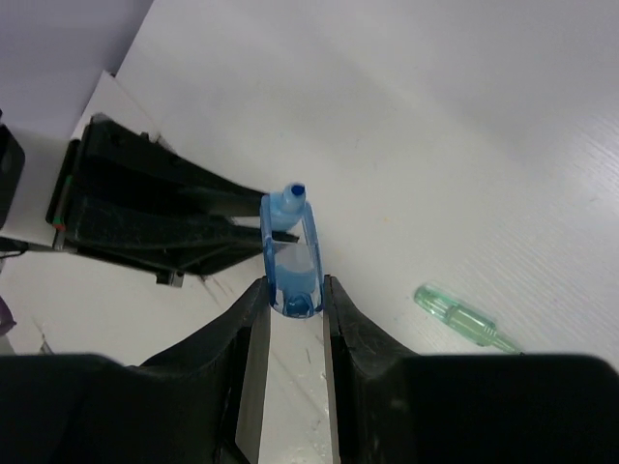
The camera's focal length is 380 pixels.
If you measured from the camera, would the surface at column 76, row 55 or the surface at column 413, row 336 be closer? surface at column 413, row 336
If you measured from the camera, would the surface at column 237, row 197 or the surface at column 447, row 214 be closer? surface at column 237, row 197
If you measured from the camera, would the surface at column 16, row 28 or the surface at column 425, row 97 be closer? surface at column 425, row 97
